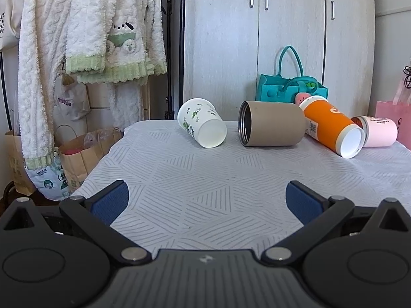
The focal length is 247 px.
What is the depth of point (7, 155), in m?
1.027
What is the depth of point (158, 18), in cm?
95.0
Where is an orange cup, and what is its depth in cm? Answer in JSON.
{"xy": [331, 126], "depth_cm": 37.7}
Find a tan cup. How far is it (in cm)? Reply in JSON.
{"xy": [273, 129], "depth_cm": 37.6}
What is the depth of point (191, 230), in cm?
20.8
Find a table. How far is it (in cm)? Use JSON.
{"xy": [208, 185], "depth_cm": 28.6}
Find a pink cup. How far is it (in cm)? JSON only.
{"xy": [378, 130], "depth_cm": 38.6}
